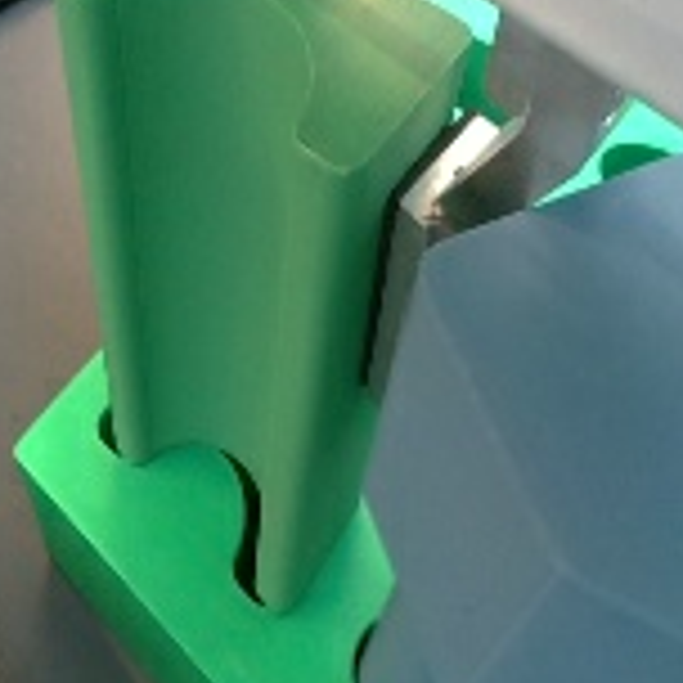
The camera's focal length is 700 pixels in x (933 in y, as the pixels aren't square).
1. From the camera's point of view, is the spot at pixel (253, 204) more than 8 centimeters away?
Yes.
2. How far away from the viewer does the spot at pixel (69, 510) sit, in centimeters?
17.2 centimeters.
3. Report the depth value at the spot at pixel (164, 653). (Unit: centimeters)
17.8 centimeters.
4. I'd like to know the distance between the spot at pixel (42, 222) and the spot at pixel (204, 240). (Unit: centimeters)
16.0 centimeters.
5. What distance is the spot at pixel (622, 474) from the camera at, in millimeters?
78 millimeters.
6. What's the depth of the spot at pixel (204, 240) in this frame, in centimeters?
15.2 centimeters.
